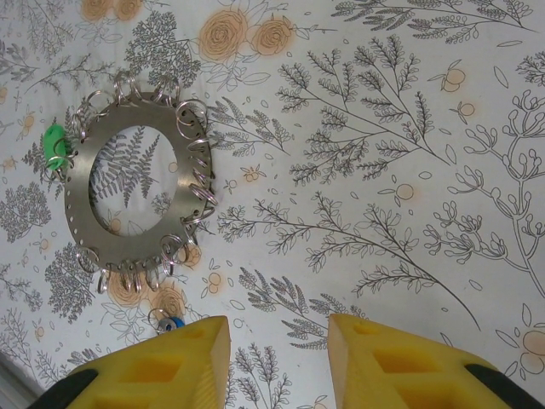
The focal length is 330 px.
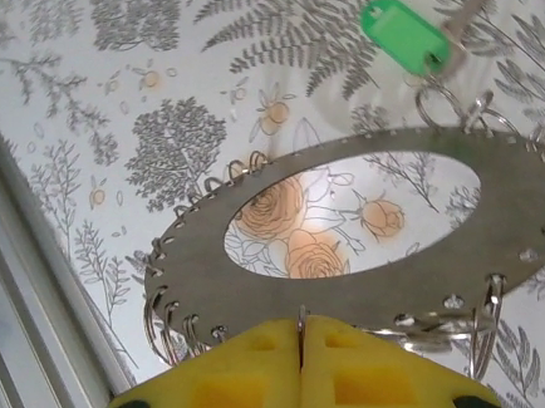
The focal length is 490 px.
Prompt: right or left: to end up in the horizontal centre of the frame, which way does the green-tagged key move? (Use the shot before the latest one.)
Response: Right

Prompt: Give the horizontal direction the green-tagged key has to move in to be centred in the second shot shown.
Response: Left

